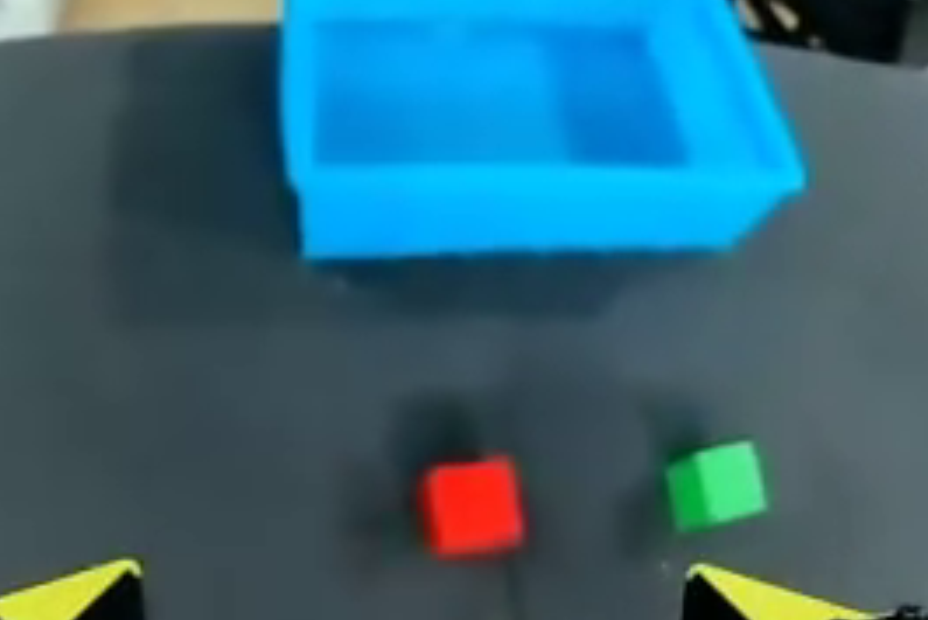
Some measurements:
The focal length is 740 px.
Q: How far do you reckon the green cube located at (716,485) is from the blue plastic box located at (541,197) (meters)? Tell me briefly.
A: Straight line: 0.139 meters.
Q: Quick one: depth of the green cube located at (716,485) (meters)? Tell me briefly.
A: Maybe 0.280 meters.
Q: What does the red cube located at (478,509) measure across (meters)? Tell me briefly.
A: Around 0.036 meters, I'd say.
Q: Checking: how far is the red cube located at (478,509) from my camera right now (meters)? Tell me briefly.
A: 0.263 meters.
